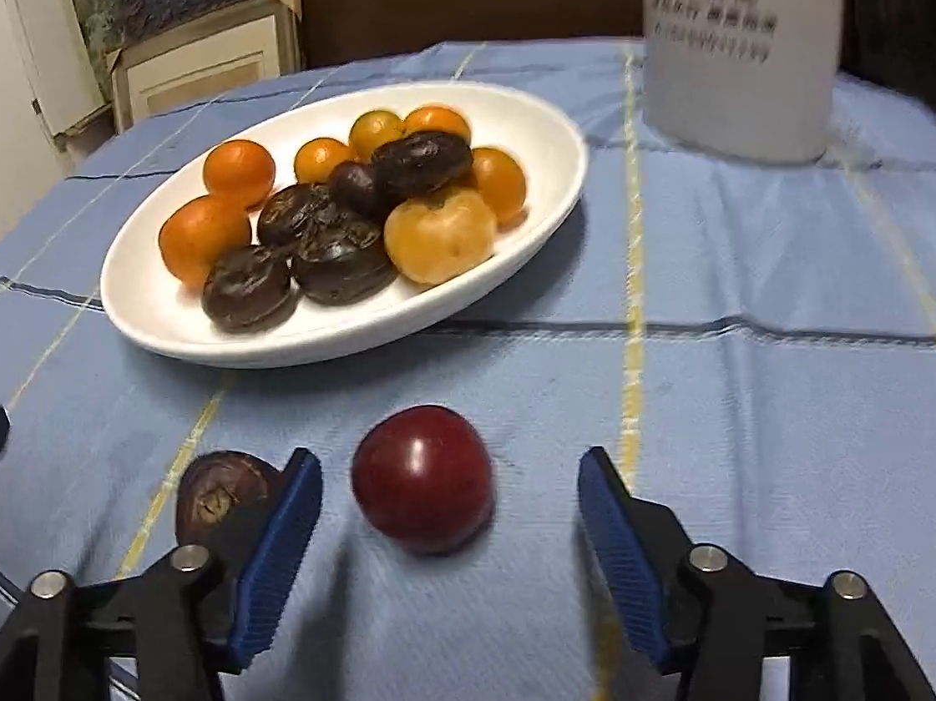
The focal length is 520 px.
- Sliding the red plum @ (422, 478) straight sideways in the image until it meets the dark brown fruit @ (217, 495), which direction would it travel: right or left?
- Left
- Of the dark brown fruit @ (217, 495) or the red plum @ (422, 478), which one would someone be wrong to call the one on the right in this photo?
- The dark brown fruit
